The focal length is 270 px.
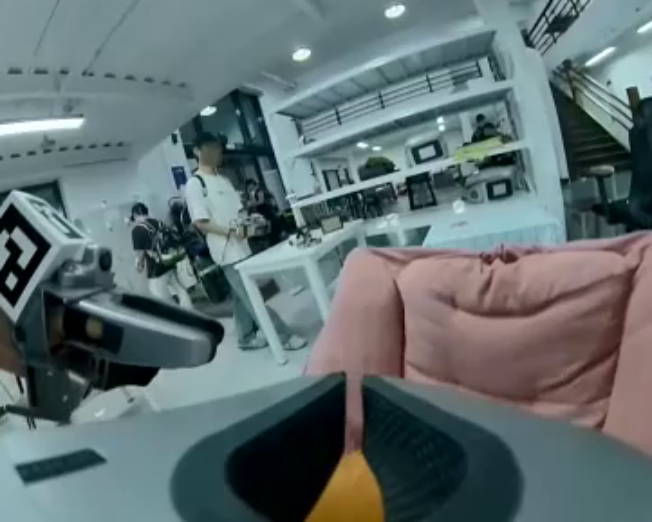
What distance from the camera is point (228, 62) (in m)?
2.597

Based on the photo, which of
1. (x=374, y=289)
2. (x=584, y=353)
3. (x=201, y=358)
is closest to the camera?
(x=201, y=358)

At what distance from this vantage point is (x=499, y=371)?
336 millimetres

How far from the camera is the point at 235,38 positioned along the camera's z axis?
221.3 centimetres

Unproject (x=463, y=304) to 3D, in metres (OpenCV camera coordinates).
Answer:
(0.206, 0.068, 0.379)

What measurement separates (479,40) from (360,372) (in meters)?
2.266

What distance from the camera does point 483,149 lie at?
61.49 inches

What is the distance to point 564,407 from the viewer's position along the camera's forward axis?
0.872 feet

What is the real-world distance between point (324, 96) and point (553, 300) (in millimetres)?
2347

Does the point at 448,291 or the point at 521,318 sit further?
the point at 448,291

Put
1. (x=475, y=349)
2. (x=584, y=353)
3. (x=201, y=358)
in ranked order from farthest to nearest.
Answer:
1. (x=475, y=349)
2. (x=584, y=353)
3. (x=201, y=358)

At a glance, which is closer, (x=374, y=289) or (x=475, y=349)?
(x=475, y=349)

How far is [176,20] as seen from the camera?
1683 mm

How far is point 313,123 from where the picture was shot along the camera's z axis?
2549 mm

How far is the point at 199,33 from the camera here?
6.425 feet

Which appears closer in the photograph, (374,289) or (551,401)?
(551,401)

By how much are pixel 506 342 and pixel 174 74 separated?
11.865ft

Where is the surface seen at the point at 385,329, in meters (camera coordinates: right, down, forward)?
(0.107, 0.127, 0.485)

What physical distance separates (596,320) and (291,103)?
7.831 feet

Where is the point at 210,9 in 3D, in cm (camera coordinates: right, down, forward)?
(-102.7, -205.8, 169.6)

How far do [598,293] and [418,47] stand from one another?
201.3cm

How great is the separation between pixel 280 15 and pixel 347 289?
9.276ft

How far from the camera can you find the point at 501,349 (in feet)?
1.082
